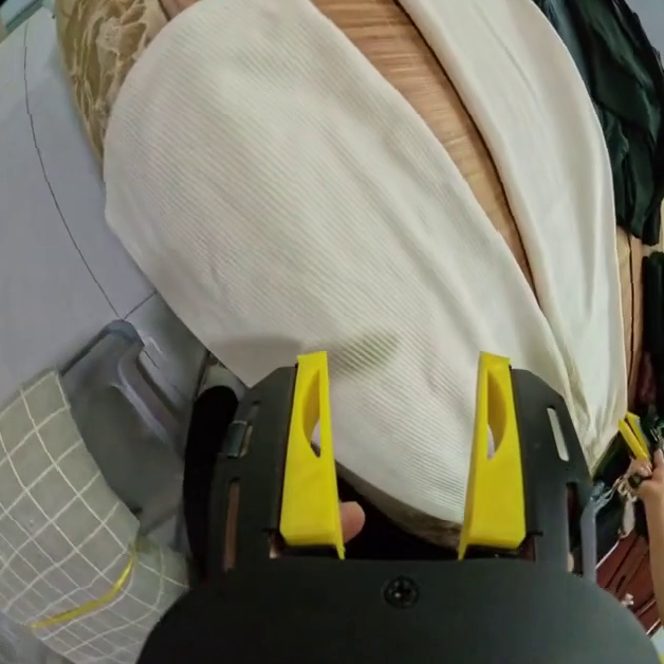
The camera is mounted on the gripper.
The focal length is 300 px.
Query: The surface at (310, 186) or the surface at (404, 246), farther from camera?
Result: the surface at (404, 246)
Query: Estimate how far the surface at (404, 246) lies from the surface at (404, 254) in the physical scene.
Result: around 5 mm
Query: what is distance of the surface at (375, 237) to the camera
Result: around 198 mm
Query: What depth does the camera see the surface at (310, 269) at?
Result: around 186 mm
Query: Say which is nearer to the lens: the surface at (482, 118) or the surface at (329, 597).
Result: the surface at (329, 597)
